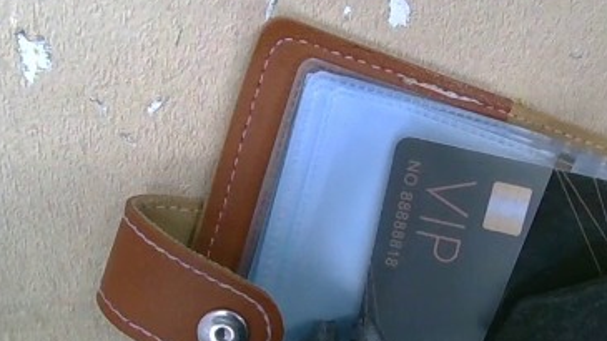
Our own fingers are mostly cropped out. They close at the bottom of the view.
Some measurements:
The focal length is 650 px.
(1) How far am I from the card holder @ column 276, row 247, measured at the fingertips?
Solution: 1.0 inches
